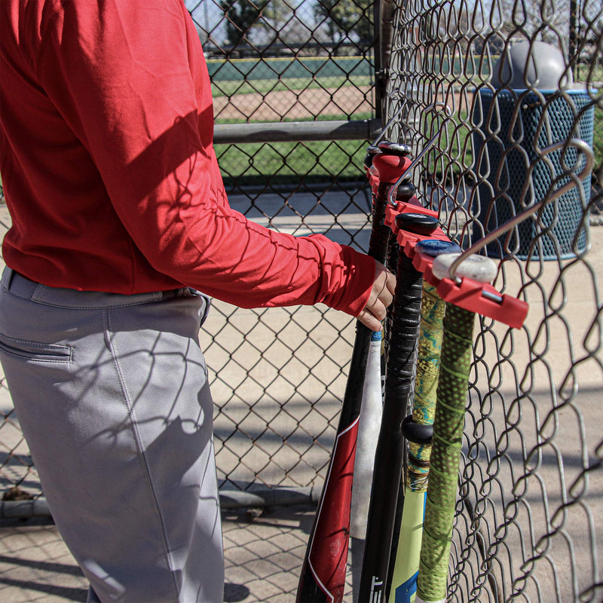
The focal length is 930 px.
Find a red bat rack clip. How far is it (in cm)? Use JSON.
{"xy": [448, 286], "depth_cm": 101.5}
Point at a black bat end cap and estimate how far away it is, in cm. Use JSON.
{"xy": [417, 222], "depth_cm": 114.3}
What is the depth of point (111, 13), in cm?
108.7
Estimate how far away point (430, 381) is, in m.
1.158
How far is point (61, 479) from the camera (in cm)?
127.2
